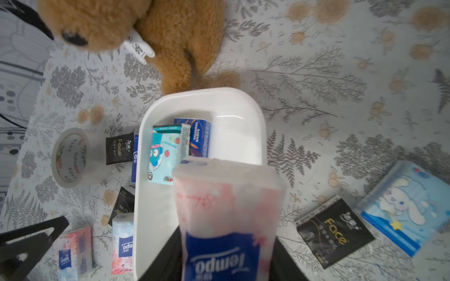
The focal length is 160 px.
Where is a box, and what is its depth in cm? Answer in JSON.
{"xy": [169, 148], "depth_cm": 19.6}
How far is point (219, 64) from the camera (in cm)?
25.8
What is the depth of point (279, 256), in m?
0.066
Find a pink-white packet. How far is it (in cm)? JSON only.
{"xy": [230, 195], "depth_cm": 6.2}
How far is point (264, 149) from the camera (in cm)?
16.4
